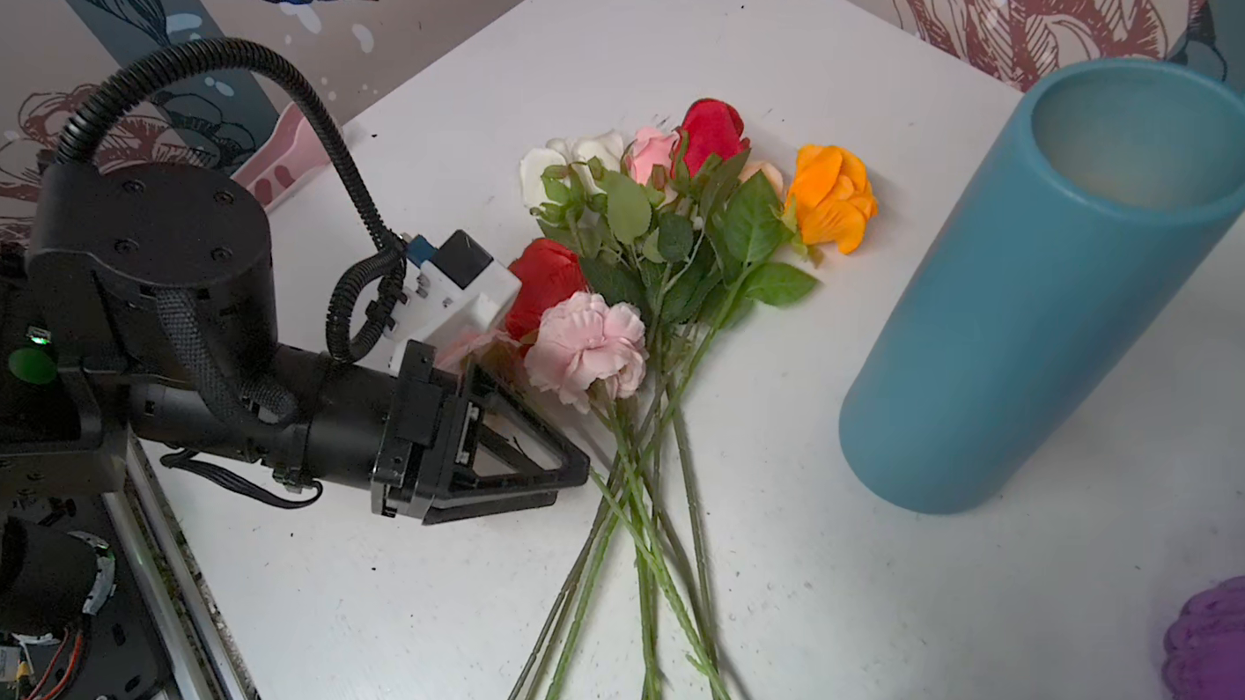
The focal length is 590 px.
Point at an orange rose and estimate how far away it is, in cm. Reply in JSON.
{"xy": [833, 202], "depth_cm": 40.9}
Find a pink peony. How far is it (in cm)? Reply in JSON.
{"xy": [586, 350], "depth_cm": 37.6}
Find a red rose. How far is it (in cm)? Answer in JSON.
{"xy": [546, 268], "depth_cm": 40.6}
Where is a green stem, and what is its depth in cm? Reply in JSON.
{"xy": [551, 698], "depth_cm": 34.5}
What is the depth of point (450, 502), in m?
0.269
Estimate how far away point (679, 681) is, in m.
0.342
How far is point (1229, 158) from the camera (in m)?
0.188
